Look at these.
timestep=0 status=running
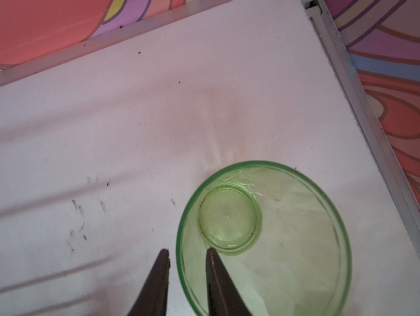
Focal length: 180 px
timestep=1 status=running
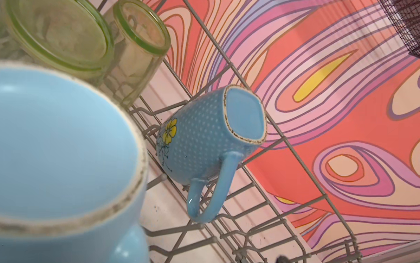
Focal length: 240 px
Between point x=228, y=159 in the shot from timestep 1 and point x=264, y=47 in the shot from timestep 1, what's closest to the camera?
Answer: Point x=228, y=159 in the shot from timestep 1.
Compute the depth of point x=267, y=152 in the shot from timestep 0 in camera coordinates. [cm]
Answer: 19.2 cm or so.
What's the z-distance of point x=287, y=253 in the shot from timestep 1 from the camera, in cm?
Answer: Somewhere near 50.7 cm.
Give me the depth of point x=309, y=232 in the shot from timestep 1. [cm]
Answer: It's 65.1 cm away.
